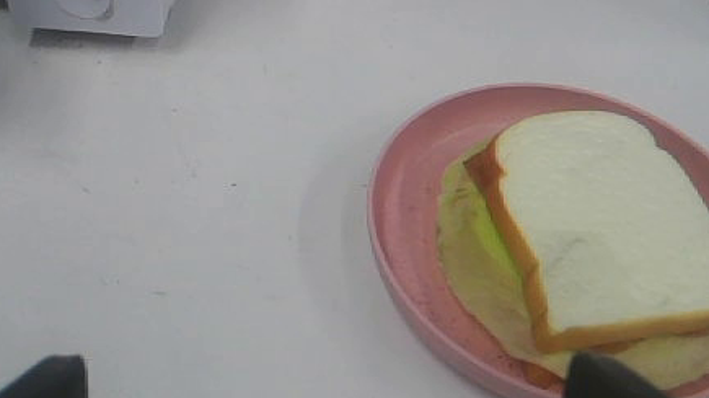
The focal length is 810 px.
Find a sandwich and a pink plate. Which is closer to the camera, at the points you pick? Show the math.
Sandwich: at (579, 240), depth ~ 38.7 cm
Pink plate: at (463, 119), depth ~ 47.9 cm
Depths: 38.7 < 47.9
Closer to the camera: sandwich
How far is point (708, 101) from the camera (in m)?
0.537
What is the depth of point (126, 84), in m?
0.508
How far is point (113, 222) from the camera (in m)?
0.439
